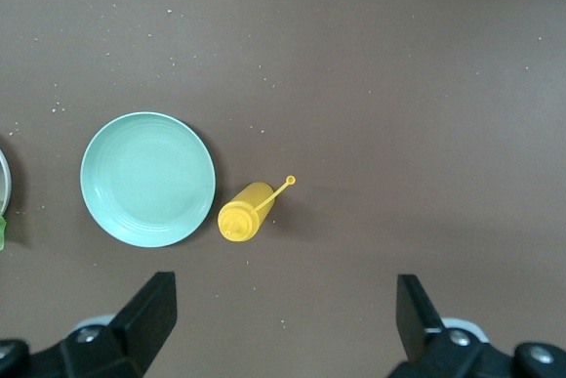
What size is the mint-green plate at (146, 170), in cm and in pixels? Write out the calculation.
Actual size ~ 19.7 cm
Opposite edges: (80, 179), (215, 179)
Size in pixels = 215 - 80 = 135 px
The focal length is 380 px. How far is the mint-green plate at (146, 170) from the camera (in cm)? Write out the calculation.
Distance from the camera = focal length * actual size / size in pixels = 380 * 19.7 / 135 = 55.5 cm
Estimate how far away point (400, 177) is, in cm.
56.3
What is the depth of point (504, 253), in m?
0.569
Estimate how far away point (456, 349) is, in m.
0.099
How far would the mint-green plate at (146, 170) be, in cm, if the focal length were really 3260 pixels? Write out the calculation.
Distance from the camera = focal length * actual size / size in pixels = 3260 * 19.7 / 135 = 475.7 cm
